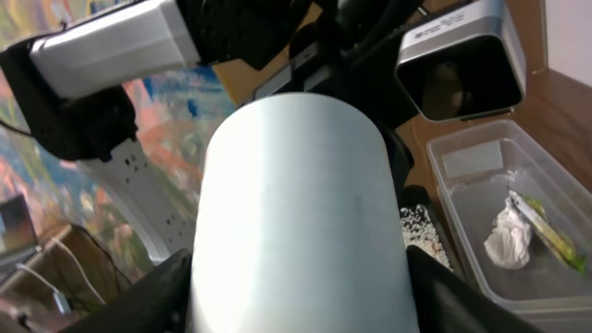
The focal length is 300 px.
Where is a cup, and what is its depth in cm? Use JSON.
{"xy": [296, 213], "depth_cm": 7.6}
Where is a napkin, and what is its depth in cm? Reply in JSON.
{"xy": [508, 232], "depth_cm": 40.0}
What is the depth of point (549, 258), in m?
0.370
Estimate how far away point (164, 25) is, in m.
0.231
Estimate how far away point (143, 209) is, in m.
0.400
